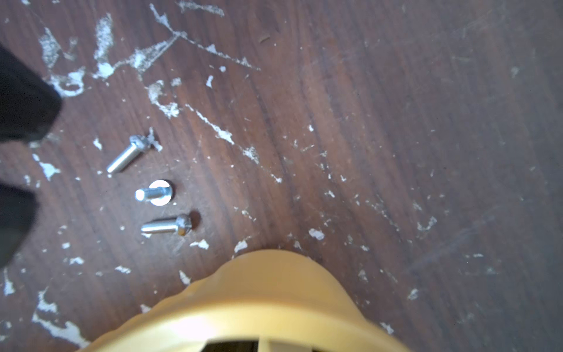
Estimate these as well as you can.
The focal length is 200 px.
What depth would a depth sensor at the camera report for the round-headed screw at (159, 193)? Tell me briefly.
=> It's roughly 3.9 in from the lens.
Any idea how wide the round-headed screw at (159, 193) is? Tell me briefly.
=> I'd estimate 0.4 in.
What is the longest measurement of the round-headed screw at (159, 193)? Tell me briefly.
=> close to 0.6 in
